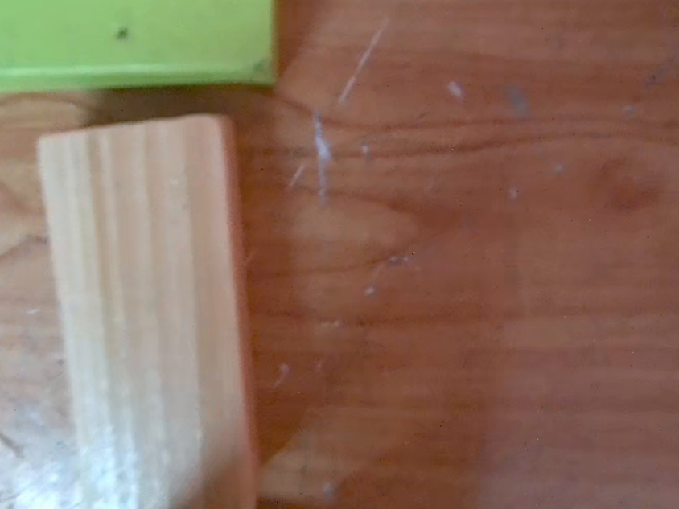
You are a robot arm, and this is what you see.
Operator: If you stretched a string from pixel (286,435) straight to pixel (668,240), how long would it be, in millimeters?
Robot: 68
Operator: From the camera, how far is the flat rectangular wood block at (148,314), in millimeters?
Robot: 81
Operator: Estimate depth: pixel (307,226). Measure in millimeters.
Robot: 93
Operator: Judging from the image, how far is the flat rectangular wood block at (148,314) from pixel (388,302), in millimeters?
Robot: 40
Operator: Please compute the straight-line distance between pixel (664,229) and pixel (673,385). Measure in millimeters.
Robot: 24
